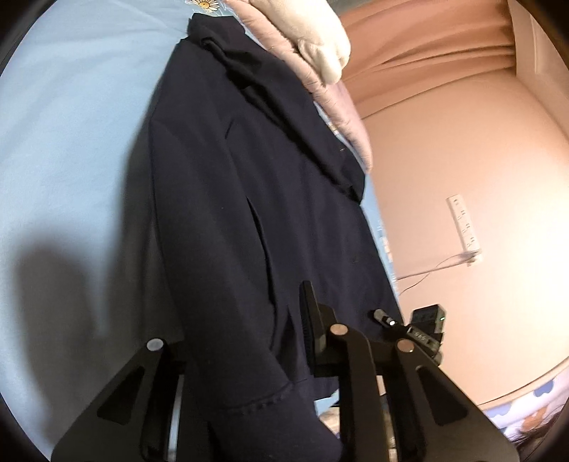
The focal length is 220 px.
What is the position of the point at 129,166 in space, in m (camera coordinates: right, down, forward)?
(-0.104, -0.044, 0.117)

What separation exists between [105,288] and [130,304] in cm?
1.7

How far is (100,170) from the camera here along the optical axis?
0.101 m

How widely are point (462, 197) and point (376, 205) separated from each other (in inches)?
24.97

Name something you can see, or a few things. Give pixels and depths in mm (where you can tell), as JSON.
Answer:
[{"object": "large dark navy garment", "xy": [256, 199], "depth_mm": 208}, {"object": "power strip", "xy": [464, 227], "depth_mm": 905}, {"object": "light blue bed sheet", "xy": [71, 142]}]

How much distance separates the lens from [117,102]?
0.379ft

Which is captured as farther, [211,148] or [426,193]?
[426,193]

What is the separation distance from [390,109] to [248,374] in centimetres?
182.3

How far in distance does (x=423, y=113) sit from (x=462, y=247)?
968 mm

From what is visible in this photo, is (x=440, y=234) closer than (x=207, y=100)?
No

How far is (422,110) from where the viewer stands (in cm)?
118.4

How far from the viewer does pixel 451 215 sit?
0.970 meters

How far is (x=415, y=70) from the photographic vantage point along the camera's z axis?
1.023 metres

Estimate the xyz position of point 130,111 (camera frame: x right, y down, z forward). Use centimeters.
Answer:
(-12.4, -9.8, 12.6)

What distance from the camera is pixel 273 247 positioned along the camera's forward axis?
20.4 cm

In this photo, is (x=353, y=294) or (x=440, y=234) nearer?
(x=353, y=294)

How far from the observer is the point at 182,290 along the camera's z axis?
78mm

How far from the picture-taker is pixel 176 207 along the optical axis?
9.7 cm
